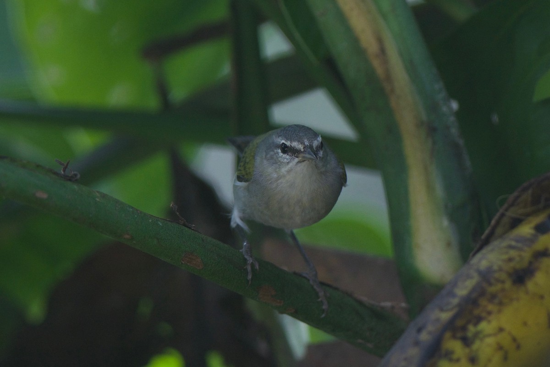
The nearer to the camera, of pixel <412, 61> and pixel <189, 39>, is pixel <412, 61>.
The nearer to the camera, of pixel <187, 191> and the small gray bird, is the small gray bird.
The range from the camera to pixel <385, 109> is 0.36 meters.
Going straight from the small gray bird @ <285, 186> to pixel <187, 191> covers 0.09 meters.
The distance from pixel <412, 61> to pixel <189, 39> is 0.15 meters.
